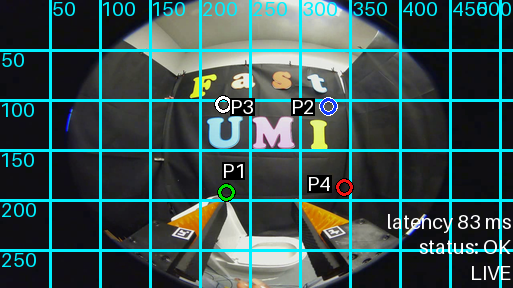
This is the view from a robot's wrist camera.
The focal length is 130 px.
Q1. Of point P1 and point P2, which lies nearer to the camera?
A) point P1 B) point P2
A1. A

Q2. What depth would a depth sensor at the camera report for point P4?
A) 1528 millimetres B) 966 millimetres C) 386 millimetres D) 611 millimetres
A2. B

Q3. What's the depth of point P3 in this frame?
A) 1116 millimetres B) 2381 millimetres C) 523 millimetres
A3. A

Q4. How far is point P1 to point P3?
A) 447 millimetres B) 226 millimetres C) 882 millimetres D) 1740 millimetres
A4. C

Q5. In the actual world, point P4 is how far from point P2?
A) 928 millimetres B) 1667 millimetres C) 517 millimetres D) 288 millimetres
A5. A

